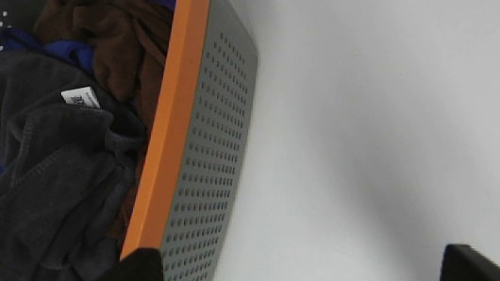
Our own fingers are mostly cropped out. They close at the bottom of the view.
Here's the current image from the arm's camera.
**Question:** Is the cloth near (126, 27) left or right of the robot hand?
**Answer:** left

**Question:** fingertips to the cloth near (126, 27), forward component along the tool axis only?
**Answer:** about 30.6 cm

